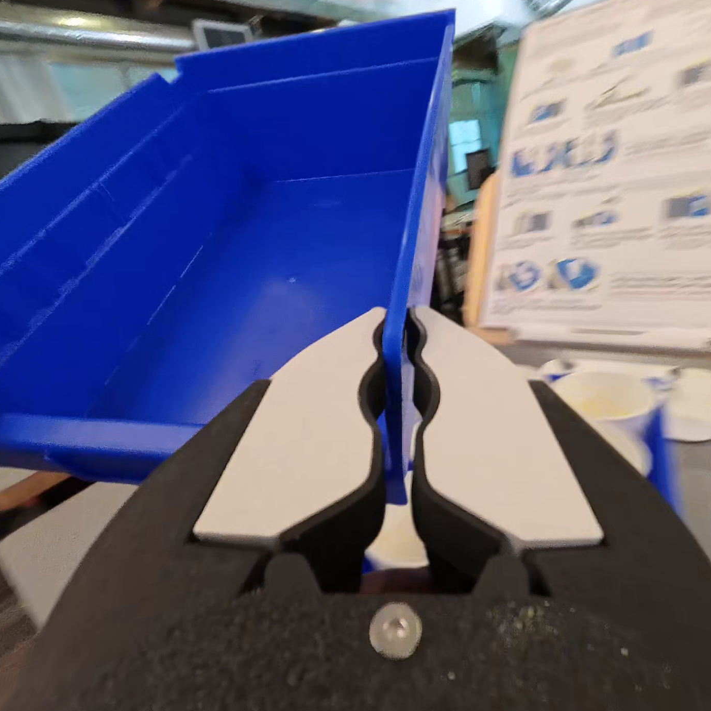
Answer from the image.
Q1. Tell me if point column 510, row 179 is nearer to the camera than 100 cm.
a) No b) Yes
A1. b) Yes

Q2. Point column 283, row 647 is it farther from camera than point column 123, row 438?
a) No b) Yes
A2. a) No

Q3. Looking from the camera, how much further away is point column 30, row 214 than point column 390, row 355?
a) 7 cm b) 12 cm
A3. b) 12 cm

Q4. Tell me how far into the scene point column 359, row 19 sits, measured from the camera.
a) 457 cm b) 852 cm
A4. a) 457 cm

Q5. Quick check: how far is point column 359, row 19 from point column 30, row 214?
a) 1065 cm b) 573 cm
A5. b) 573 cm

Q6. Point column 123, row 438 to point column 16, row 365, how far?
a) 8 cm b) 5 cm c) 15 cm d) 11 cm
A6. d) 11 cm

Q7. What's the depth to point column 16, row 365?
a) 10 cm b) 33 cm c) 22 cm d) 15 cm
A7. c) 22 cm

